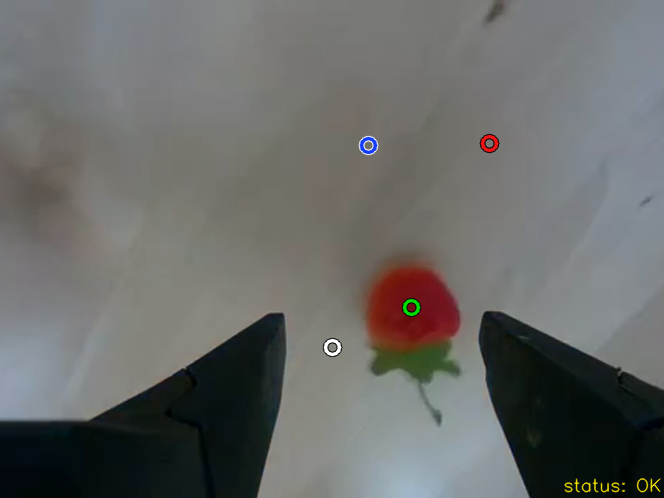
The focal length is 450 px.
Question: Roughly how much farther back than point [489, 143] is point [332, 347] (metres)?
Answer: 0.024 m

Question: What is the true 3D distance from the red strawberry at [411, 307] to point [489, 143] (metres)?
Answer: 0.050 m

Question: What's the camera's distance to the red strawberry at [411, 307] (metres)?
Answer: 0.132 m

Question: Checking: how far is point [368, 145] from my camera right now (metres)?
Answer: 0.116 m

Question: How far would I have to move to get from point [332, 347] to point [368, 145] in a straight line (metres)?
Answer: 0.064 m

